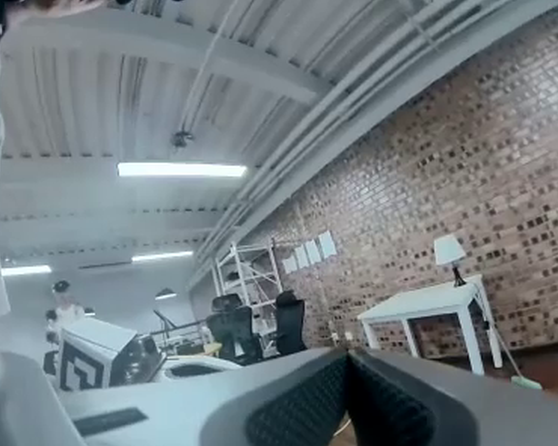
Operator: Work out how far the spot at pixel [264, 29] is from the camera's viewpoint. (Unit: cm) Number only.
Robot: 146.4
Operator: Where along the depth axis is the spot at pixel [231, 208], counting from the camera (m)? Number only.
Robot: 3.543
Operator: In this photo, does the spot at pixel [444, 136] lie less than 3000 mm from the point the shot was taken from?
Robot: yes
